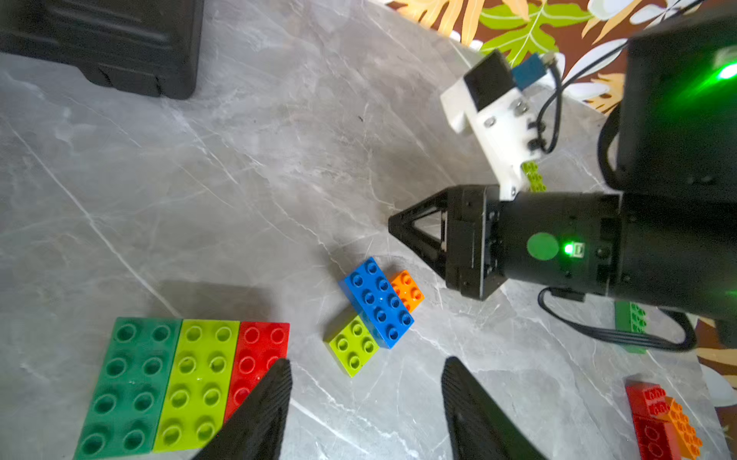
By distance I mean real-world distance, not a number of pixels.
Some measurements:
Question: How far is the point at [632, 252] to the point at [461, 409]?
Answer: approx. 11.2 centimeters

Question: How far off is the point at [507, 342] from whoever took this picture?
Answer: approx. 30.0 centimeters

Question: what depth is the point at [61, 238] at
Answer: approx. 17.3 centimeters

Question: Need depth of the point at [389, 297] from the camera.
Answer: approx. 21.8 centimeters

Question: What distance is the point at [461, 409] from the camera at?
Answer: approx. 7.8 centimeters

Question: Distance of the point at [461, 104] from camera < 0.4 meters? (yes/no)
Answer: yes

